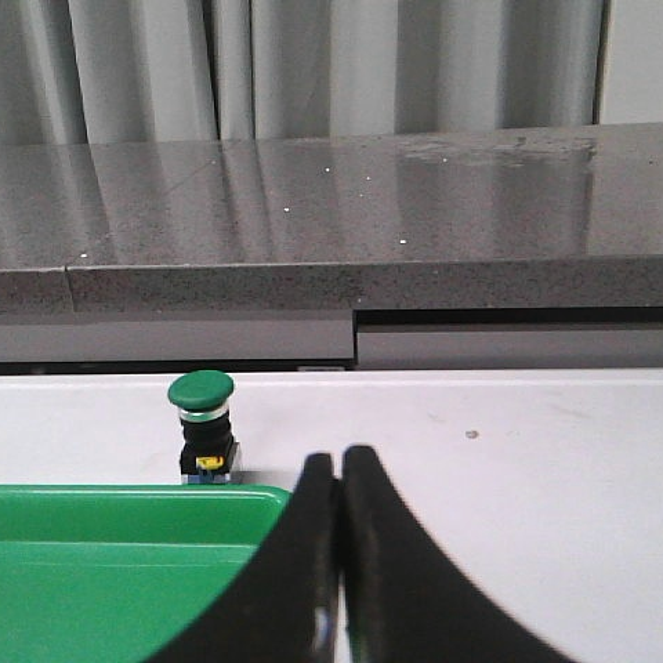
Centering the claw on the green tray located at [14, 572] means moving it 0.178 m left and 0.190 m down.
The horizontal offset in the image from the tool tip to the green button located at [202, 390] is 0.081 m left.
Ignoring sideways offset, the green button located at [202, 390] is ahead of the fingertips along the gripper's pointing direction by 0.256 m.
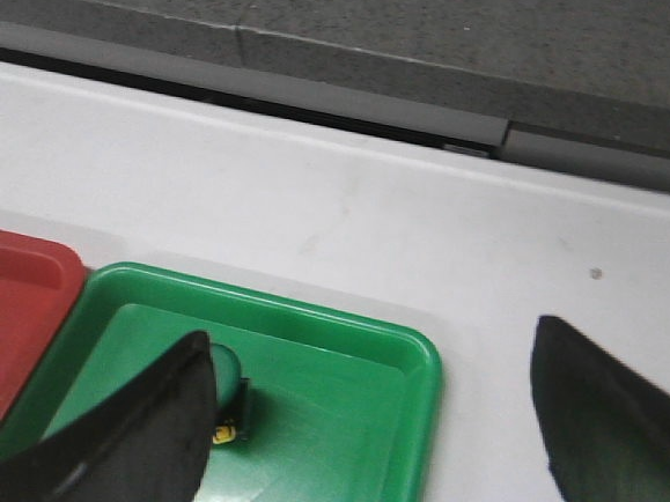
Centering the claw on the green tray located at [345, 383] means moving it 0.019 m left and 0.170 m down.
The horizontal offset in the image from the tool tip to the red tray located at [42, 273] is 0.232 m left.
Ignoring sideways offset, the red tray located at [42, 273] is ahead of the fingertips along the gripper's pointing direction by 0.261 m.
